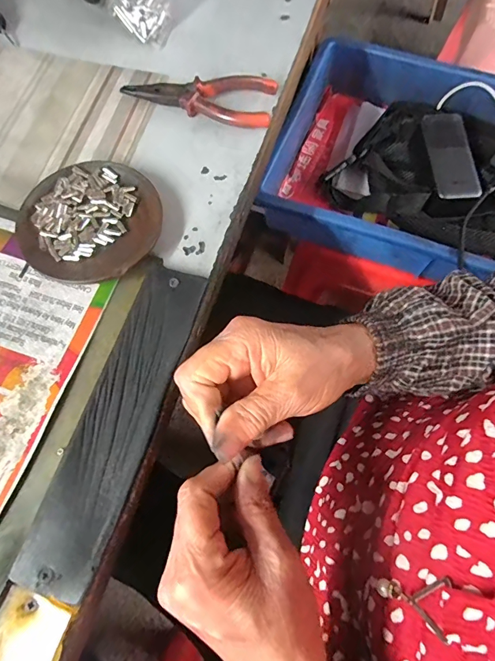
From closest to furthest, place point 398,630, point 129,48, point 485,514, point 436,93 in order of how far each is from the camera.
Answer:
1. point 485,514
2. point 398,630
3. point 129,48
4. point 436,93

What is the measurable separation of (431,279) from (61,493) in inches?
17.70

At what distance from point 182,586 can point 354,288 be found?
0.459 metres

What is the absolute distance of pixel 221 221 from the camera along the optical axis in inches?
13.11

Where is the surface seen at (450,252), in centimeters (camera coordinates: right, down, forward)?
(21.7, -8.3, 41.6)

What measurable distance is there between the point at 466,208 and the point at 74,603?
0.536 meters

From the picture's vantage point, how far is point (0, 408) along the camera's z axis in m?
0.280

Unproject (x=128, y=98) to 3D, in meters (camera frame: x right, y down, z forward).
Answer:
(-0.115, -0.225, 0.377)

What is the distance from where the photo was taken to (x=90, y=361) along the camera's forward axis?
0.291 metres

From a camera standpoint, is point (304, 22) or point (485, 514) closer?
point (485, 514)

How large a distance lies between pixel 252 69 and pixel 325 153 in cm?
19.7

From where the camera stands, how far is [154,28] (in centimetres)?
40.2

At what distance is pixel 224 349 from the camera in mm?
210

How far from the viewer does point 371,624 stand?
239mm

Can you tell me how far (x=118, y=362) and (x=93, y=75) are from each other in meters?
0.310

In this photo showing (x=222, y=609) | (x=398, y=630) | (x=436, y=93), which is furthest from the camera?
(x=436, y=93)

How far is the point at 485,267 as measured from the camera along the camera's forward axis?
411 millimetres

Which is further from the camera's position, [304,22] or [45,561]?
[304,22]

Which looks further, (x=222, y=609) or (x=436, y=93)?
(x=436, y=93)

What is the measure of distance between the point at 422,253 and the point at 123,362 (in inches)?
13.26

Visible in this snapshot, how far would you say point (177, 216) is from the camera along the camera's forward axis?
0.336m

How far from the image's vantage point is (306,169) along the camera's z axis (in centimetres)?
55.4

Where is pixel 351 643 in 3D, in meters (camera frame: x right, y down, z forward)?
(0.071, 0.213, 0.264)
